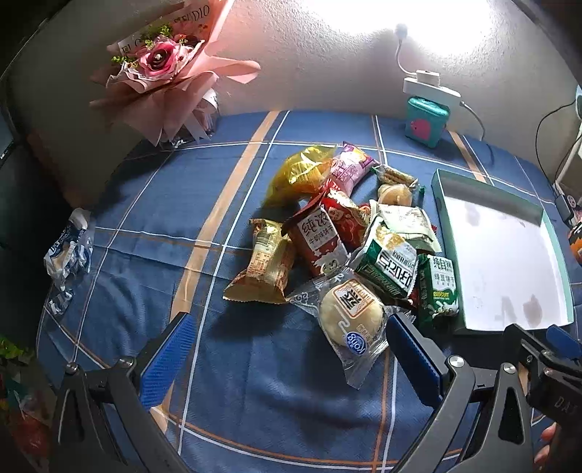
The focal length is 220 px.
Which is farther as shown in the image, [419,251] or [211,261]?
[211,261]

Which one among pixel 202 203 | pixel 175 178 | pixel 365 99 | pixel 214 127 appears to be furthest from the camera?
pixel 214 127

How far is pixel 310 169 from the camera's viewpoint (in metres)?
0.224

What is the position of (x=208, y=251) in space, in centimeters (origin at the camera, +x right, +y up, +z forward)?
(-10.1, -0.2, 26.5)

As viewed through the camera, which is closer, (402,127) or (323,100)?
(402,127)

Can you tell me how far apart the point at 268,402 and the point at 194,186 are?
327mm

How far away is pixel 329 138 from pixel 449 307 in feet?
1.109

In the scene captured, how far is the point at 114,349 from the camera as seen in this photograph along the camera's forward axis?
20.2cm

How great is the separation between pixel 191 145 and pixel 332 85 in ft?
1.103

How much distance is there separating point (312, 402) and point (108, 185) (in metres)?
0.615

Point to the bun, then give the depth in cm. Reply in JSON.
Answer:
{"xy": [351, 317], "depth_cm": 16.5}

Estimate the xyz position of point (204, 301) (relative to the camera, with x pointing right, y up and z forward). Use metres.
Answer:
(-0.095, -0.058, 0.231)

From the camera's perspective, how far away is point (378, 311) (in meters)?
0.163

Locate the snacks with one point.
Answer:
(342, 233)

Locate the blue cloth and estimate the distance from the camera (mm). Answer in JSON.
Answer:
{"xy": [153, 204], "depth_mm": 331}

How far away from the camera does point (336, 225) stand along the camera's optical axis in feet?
0.814

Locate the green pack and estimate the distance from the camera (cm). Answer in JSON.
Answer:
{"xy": [387, 266], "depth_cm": 18.2}

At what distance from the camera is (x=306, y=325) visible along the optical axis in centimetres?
20.8

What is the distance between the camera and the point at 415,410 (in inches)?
5.77

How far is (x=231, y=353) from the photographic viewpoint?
0.655ft

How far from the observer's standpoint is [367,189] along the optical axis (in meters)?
0.293
